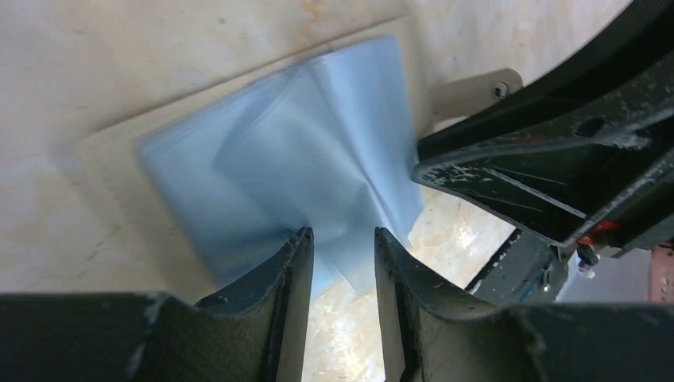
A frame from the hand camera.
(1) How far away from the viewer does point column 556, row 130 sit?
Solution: ~5.2 inches
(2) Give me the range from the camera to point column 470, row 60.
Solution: ~8.7 inches
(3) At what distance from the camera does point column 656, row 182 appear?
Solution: ~4.9 inches
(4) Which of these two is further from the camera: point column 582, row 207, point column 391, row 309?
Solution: point column 582, row 207
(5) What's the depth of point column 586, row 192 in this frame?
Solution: ~5.9 inches
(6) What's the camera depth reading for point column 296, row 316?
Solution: ~3.8 inches
